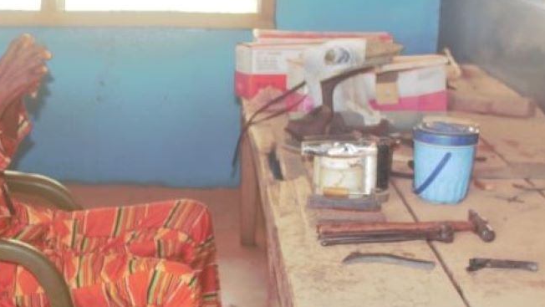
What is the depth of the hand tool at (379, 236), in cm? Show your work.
Edges: (318, 237), (454, 233)
True size across the view ≈ 23.1 cm
Size in pixels = sqrt((454 - 318)^2 + (237 - 233)^2) = 136 px
Focal length ≈ 1070 px
Distance = focal length * true size / size in pixels = 1070 * 23.1 / 136 = 181.7 cm
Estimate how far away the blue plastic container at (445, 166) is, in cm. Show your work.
Edges: (445, 119), (445, 204)
True size across the view ≈ 16.4 cm
Size in pixels = 204 - 119 = 85 px
Distance = focal length * true size / size in pixels = 1070 * 16.4 / 85 = 206.4 cm
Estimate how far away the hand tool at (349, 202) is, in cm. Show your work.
Edges: (308, 202), (380, 204)
True size across the view ≈ 13.4 cm
Size in pixels = sqrt((380 - 308)^2 + (204 - 202)^2) = 72 px
Distance = focal length * true size / size in pixels = 1070 * 13.4 / 72 = 199.1 cm
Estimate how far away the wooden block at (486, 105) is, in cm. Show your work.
Edges: (448, 100), (535, 107)
True size across the view ≈ 24.3 cm
Size in pixels = sqrt((535 - 448)^2 + (107 - 100)^2) = 87 px
Distance = focal length * true size / size in pixels = 1070 * 24.3 / 87 = 298.9 cm
